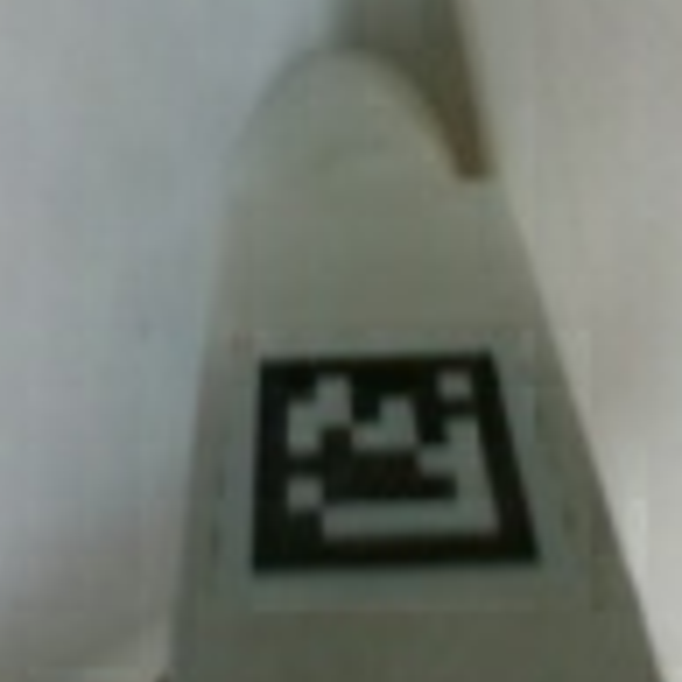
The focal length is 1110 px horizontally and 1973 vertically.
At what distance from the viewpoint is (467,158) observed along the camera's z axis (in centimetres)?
14.6

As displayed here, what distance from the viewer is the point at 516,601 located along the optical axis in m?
0.075

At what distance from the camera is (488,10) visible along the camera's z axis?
11.6 centimetres

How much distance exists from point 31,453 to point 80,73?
1.24 inches

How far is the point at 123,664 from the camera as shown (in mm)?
159

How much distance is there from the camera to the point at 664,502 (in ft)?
0.424

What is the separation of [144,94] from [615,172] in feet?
0.199

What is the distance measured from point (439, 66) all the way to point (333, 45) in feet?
0.046

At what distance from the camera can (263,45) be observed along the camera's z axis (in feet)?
0.469

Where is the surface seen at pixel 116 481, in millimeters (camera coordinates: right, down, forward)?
(-31, 11, 155)

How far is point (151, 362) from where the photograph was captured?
15.1cm

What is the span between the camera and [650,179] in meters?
0.121

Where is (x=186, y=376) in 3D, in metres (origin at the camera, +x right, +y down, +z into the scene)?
(-0.021, 0.003, 0.152)

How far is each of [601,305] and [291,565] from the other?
0.188 feet

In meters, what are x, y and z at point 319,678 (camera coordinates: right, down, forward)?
(-0.001, 0.012, 0.072)

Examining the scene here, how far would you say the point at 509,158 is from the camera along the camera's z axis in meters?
0.120

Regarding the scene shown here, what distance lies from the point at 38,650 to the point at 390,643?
99mm
